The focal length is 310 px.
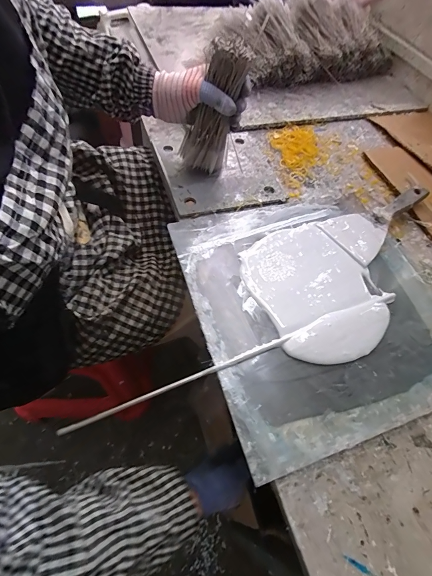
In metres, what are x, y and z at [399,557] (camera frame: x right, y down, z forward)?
(0.170, 0.250, 0.291)

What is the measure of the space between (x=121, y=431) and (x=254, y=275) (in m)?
0.735

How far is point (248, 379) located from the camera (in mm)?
364

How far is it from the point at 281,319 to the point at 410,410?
179mm

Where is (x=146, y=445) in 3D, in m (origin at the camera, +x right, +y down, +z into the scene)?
(-0.203, 0.460, 0.918)

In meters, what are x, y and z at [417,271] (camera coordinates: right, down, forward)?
(0.308, -0.025, 0.479)

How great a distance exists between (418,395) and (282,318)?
181mm

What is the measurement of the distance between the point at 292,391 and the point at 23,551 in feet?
0.935

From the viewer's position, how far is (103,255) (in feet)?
1.608

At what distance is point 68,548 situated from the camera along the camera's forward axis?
0.984 ft

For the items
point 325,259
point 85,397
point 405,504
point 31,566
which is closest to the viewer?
point 31,566

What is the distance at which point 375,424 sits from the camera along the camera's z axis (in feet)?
1.150

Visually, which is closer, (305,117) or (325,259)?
(325,259)

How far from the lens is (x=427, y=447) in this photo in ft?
1.141

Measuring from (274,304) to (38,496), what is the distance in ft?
1.113

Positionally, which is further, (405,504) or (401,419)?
(401,419)

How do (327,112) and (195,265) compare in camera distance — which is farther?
(327,112)

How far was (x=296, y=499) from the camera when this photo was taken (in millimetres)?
308

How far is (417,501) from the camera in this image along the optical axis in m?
0.318

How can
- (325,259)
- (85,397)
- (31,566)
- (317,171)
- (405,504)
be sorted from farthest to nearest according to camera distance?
(85,397)
(317,171)
(325,259)
(405,504)
(31,566)

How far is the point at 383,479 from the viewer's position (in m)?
0.325

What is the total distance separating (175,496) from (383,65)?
984 millimetres

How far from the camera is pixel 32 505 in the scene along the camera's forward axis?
30.9cm
